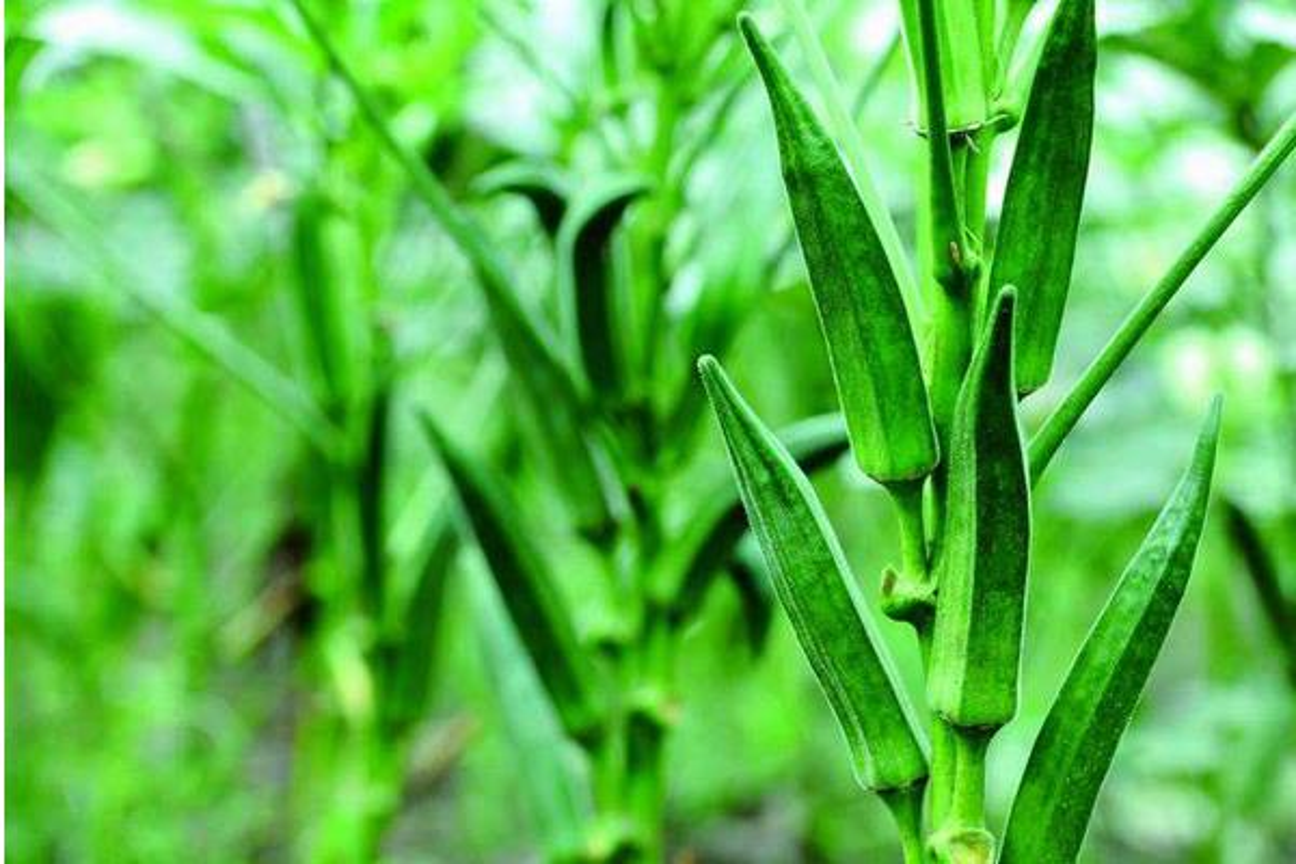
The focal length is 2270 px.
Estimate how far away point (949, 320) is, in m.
0.58
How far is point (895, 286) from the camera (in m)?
0.58
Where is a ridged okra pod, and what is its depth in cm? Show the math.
Position in the image: (852, 288)
Edge pixels: (744, 16), (912, 478)
Size in pixels = sqrt((912 - 744)**2 + (478 - 16)**2) = 492 px
Real size ~ 12.5 cm
Distance from the camera = focal length * real size / size in pixels = 2270 * 12.5 / 492 = 57.7 cm
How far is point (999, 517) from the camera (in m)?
0.55
